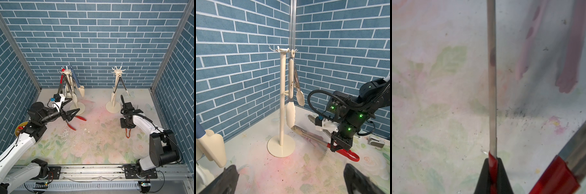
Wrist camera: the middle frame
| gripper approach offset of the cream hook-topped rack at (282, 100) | 12.1 inches |
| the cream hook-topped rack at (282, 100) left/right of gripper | left |
